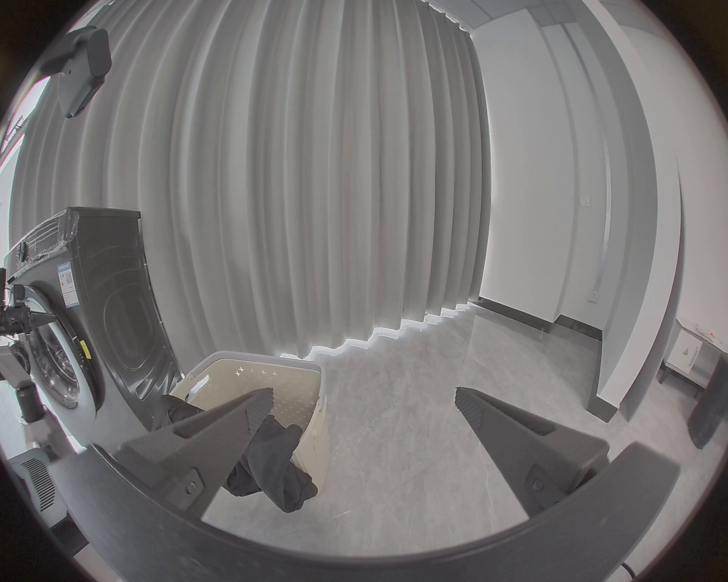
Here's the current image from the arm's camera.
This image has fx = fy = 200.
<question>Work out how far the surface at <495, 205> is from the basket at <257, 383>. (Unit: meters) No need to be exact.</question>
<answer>2.01 meters</answer>
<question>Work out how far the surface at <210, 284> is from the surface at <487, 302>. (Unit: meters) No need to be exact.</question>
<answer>2.06 meters</answer>
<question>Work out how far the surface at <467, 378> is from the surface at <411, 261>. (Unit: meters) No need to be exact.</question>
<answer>0.76 meters</answer>
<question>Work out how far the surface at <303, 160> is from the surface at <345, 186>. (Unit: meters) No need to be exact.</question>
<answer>0.24 meters</answer>
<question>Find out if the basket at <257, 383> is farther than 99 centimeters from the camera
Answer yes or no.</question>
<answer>No</answer>
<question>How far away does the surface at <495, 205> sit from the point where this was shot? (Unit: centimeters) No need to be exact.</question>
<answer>144 centimeters</answer>
